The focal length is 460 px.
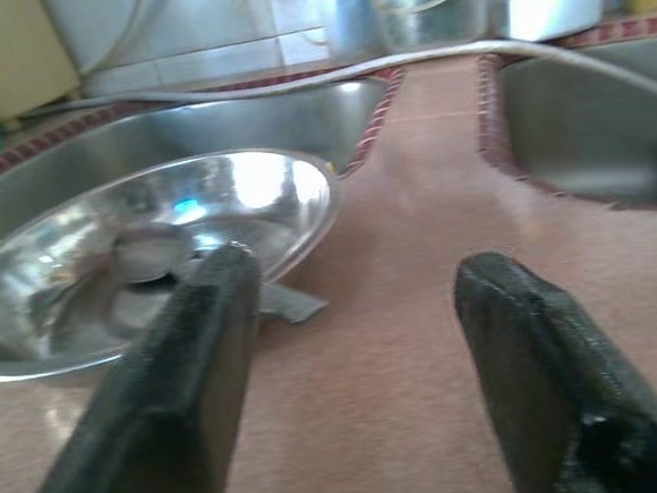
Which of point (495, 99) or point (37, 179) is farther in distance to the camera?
point (37, 179)

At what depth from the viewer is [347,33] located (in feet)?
1.576

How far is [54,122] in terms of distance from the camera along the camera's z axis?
0.566m

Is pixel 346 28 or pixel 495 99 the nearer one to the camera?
pixel 495 99

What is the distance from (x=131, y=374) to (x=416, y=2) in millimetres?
425

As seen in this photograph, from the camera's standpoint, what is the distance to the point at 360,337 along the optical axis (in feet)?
0.462

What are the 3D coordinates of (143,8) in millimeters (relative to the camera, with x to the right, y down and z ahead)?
(-243, -311, 586)

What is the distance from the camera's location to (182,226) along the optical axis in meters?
0.214

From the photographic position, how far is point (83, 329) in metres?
0.175

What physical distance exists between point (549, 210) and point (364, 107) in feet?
1.098

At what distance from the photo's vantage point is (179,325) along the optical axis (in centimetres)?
7.0

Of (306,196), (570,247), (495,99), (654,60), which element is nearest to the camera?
(570,247)

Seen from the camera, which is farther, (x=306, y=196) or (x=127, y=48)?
(x=127, y=48)

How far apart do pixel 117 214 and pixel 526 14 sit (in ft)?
1.270

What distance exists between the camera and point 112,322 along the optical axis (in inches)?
6.92

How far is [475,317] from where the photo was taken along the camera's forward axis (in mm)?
93

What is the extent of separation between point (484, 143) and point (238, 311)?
0.667ft

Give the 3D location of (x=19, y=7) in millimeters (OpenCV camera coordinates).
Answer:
(-386, -299, 560)

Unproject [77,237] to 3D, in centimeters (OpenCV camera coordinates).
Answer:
(-11.5, -0.4, 20.6)

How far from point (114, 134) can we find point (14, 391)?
0.488 meters

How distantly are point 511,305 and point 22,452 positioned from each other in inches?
5.45

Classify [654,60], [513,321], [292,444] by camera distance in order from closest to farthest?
[513,321] → [292,444] → [654,60]

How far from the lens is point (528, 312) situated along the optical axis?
0.239ft
